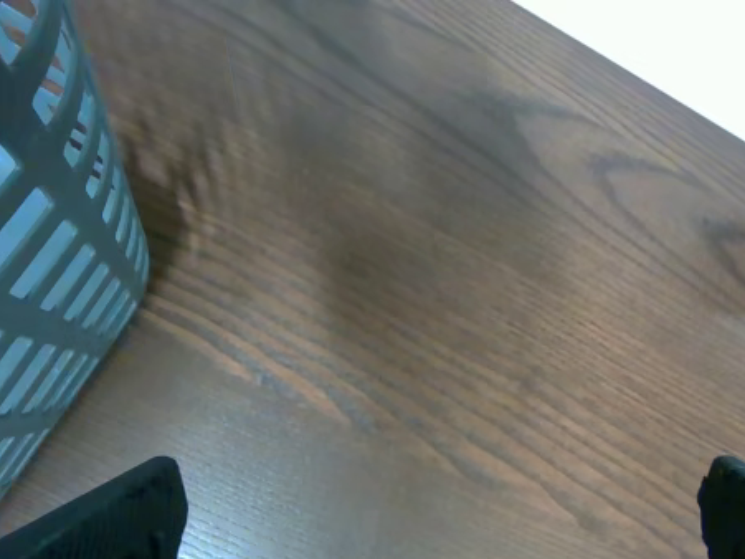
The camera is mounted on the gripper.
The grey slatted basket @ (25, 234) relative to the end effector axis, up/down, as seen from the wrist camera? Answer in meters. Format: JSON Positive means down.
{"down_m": -0.011}
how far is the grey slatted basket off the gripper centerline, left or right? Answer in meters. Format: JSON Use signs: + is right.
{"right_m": -0.144}
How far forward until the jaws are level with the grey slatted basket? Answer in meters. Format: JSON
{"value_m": 0.106}
